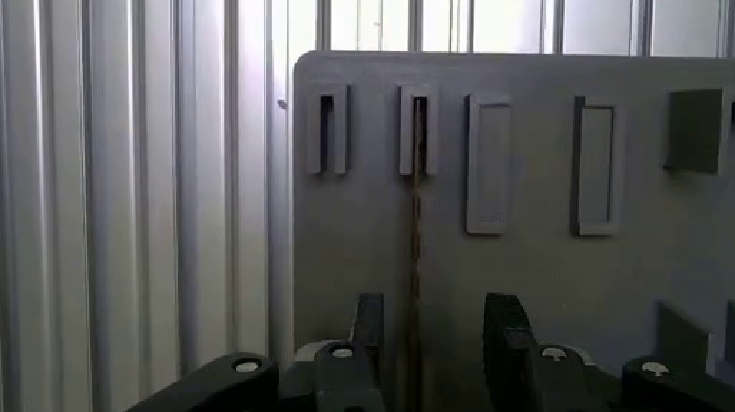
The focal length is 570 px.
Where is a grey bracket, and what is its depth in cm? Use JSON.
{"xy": [598, 168], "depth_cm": 23.6}
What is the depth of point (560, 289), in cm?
24.6
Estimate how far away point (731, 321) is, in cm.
24.6
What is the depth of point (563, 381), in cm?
10.0
